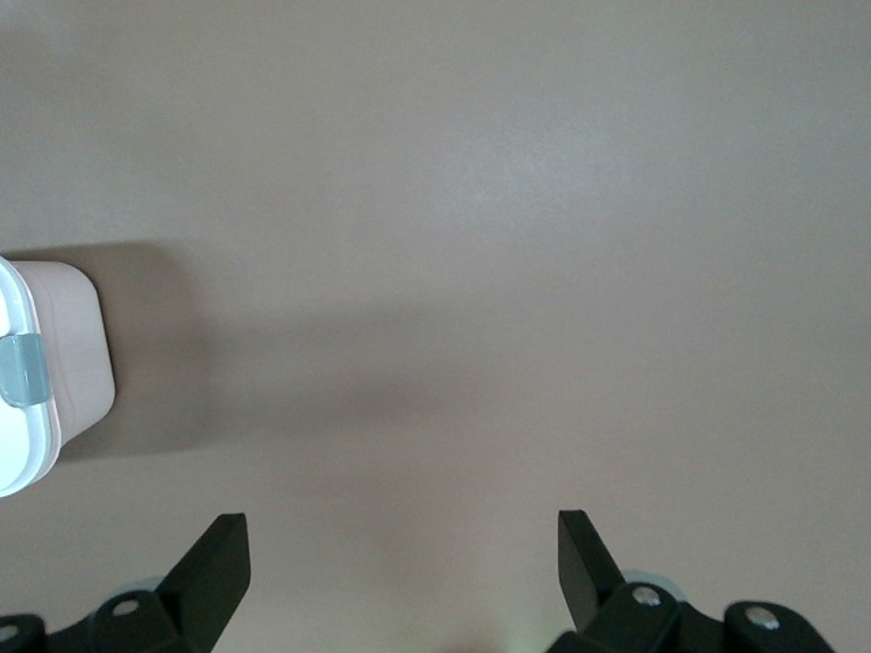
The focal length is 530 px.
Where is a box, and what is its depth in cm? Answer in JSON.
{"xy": [38, 373], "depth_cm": 48.7}
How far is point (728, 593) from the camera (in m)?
0.667
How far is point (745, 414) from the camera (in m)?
0.622
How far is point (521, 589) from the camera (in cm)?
67.7
